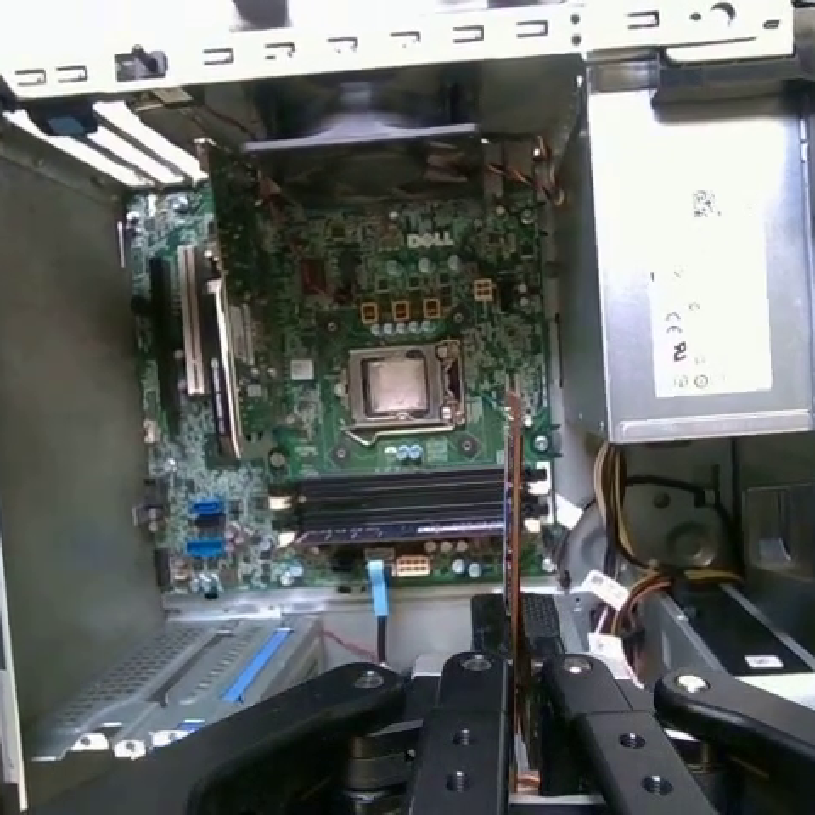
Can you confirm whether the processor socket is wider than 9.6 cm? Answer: nope
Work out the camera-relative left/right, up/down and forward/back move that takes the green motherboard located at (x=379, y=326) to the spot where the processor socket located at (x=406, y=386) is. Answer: right 1.6 cm; down 3.4 cm; forward 0.2 cm
